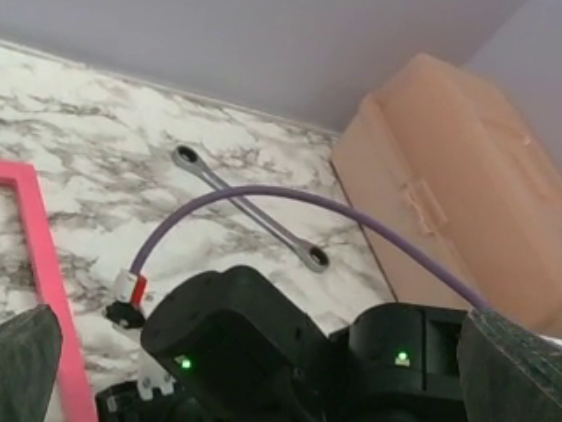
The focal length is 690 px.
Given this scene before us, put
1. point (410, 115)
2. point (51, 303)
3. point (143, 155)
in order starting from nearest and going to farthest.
point (51, 303), point (143, 155), point (410, 115)

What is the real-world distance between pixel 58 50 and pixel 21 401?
29.80 inches

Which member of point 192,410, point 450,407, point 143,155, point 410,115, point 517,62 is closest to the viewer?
point 450,407

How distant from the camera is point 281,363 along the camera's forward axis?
349 mm

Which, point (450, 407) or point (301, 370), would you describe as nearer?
point (450, 407)

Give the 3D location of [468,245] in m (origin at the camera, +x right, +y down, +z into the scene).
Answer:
(0.222, 0.041, 0.813)

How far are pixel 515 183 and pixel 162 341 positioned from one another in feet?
1.883

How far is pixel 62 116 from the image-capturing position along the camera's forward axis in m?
0.750

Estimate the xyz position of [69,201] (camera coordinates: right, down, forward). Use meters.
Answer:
(-0.207, -0.009, 0.677)

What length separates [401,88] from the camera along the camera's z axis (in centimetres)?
92.6

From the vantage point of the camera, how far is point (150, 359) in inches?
17.31

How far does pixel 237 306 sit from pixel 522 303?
20.08 inches

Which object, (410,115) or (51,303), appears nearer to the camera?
(51,303)

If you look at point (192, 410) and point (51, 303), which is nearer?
point (192, 410)

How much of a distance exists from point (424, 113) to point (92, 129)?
0.413 m

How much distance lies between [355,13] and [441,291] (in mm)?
390

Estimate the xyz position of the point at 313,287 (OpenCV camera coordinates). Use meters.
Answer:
(0.039, 0.091, 0.814)

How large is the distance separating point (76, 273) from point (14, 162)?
132 millimetres

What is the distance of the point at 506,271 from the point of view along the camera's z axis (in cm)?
77.3

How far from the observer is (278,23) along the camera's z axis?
902mm

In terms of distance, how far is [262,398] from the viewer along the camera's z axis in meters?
0.359

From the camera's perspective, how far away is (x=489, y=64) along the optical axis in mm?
1067

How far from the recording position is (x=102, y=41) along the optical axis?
0.829 m
